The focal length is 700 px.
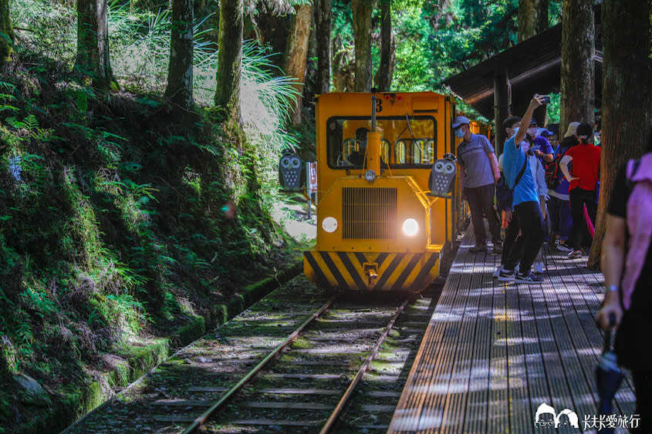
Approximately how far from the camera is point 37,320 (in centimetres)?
650

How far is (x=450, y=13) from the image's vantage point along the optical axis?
3388cm

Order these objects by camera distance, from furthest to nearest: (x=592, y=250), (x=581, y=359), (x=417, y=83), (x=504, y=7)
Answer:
(x=417, y=83) → (x=504, y=7) → (x=592, y=250) → (x=581, y=359)

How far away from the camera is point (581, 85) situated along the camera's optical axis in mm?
12389

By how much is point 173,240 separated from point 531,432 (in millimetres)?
6935

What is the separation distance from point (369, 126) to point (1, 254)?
5.75 meters

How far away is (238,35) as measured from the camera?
1321cm

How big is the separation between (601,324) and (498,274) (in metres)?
5.68

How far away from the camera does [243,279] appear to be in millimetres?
10989

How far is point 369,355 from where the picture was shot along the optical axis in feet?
24.4

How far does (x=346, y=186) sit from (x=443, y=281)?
108 inches

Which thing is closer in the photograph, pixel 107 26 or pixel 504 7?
pixel 107 26

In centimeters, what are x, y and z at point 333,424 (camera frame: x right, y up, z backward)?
(6, -166, -562)

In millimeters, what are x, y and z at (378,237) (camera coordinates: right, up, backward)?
(737, -293, -9886)

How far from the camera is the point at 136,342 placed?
7530 mm

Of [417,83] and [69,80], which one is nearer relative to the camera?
[69,80]

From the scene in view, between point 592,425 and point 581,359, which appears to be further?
point 581,359

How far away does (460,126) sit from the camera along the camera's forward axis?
413 inches

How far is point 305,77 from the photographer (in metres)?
28.6

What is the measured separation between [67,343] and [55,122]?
316 centimetres

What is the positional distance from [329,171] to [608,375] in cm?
776

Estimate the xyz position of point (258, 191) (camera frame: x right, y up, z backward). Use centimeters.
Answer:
(-128, 49, -1346)

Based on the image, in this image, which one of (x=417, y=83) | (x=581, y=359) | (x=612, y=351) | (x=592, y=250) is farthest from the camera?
(x=417, y=83)
